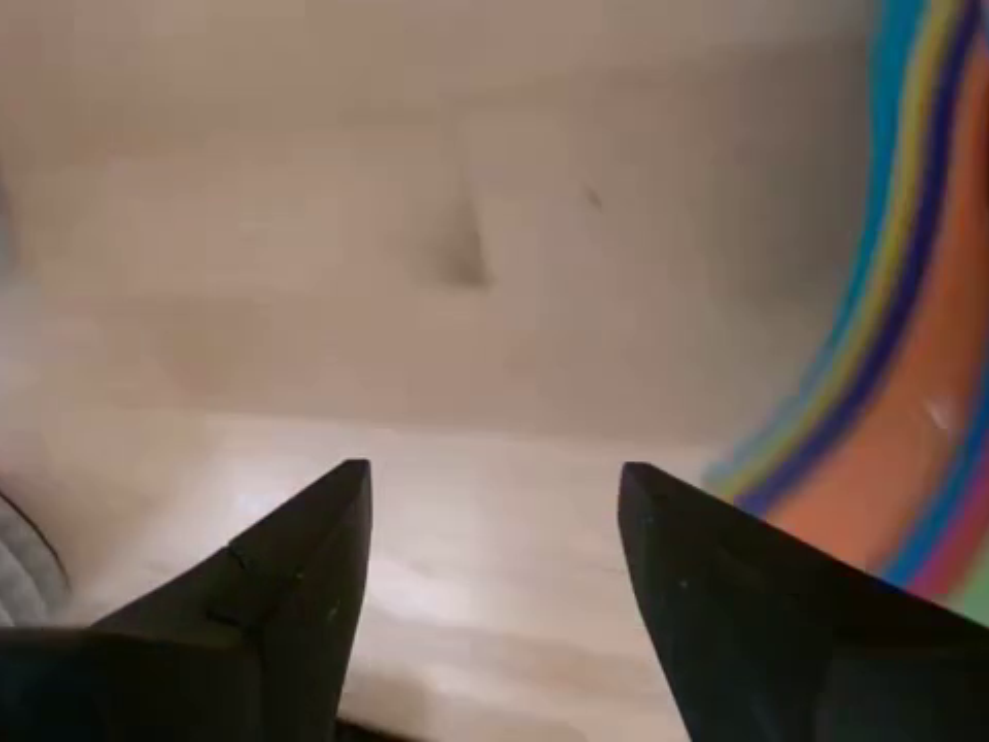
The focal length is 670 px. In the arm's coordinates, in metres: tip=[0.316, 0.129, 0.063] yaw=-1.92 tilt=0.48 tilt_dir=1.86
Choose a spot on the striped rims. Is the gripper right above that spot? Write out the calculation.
Striped rims: pixel (932, 351)
Where the gripper would land: (600, 281)
Offset right in the image ≈ 0.072 m
Offset up in the image ≈ -0.001 m
Image right, in the arm's axes = (cos(yaw), sin(yaw)) = (cos(-1.92), sin(-1.92)) = (-0.342, -0.940)
Image up, in the arm's axes = (-sin(yaw), cos(yaw)) = (0.940, -0.342)
Move = offset right * image right + offset up * image up = 0.072 * (-0.342, -0.940) + (-0.001) * (0.940, -0.342) = (-0.026, -0.067) m
New position = tip + move = (0.316, 0.129) + (-0.026, -0.067) = (0.290, 0.062) m
Length of the move = sqrt((-0.026)^2 + (-0.067)^2) = 0.072 m
Lined up (within 0.02 m)? 0.072 >= 0.02, so no
